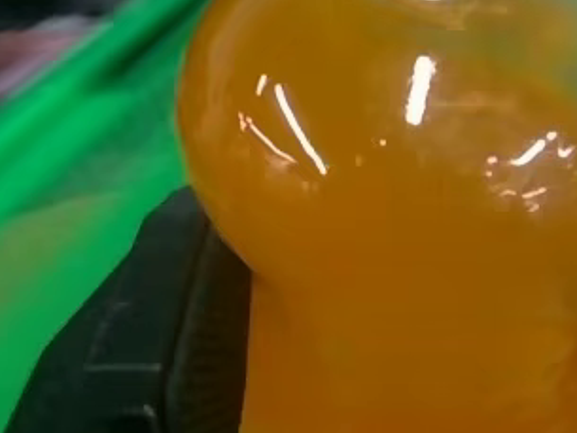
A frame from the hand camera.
**Question:** Checking: how far is the orange bottle near (447, 263) from my camera right now, in inches?
**Answer:** 2.6 inches

**Question:** What is the depth value of the point at (396, 131), in inches?
**Answer:** 2.5 inches

**Question:** Measure the orange bottle near (447, 263) to the point at (337, 275), straight line. Use inches.
**Answer:** 0.4 inches

**Question:** How far into the scene is the point at (167, 263), counting from the camera, in inches?
**Answer:** 3.0 inches

**Question:** From the camera, how far is the point at (511, 409), in inches?
**Answer:** 3.1 inches

